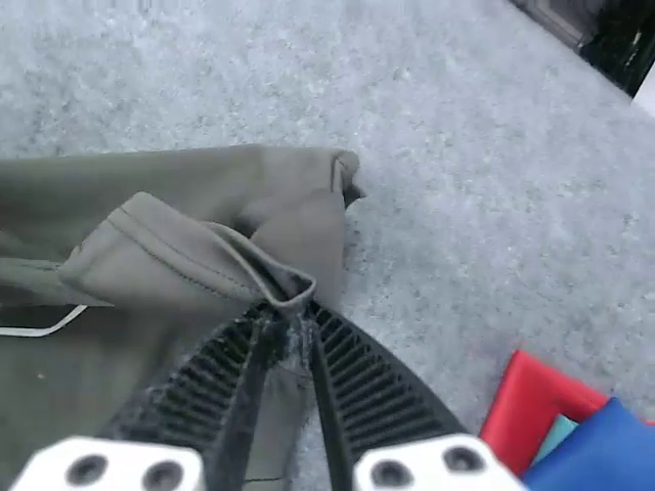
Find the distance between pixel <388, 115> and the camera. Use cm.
28.0
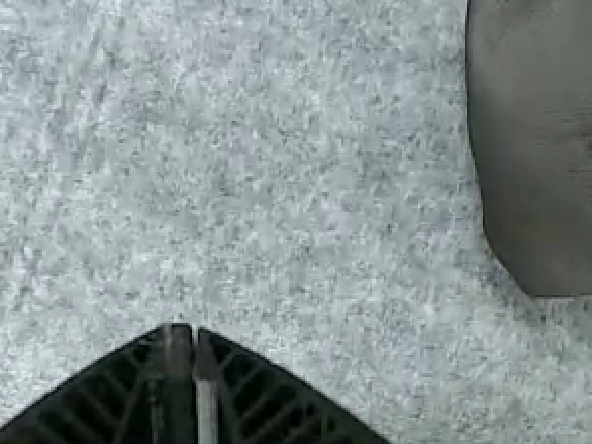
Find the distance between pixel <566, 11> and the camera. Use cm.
22.3
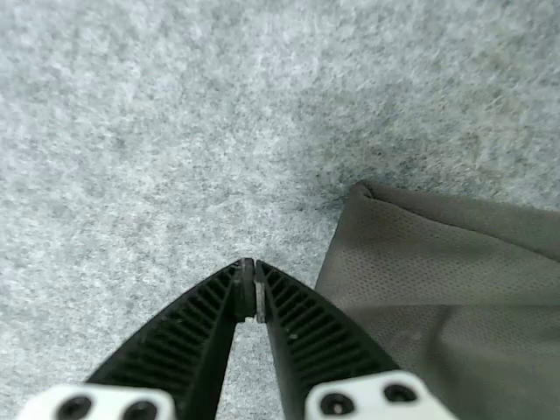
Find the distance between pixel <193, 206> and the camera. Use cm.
13.9
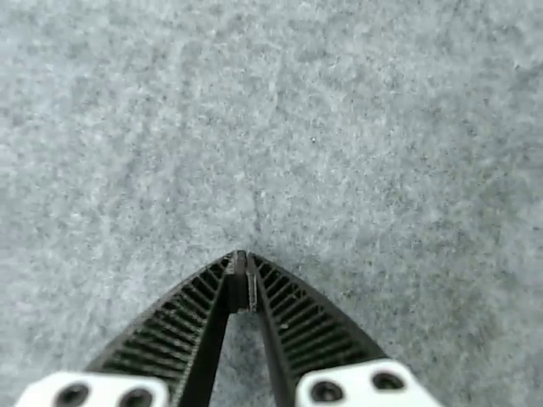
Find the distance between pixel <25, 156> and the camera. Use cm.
13.9
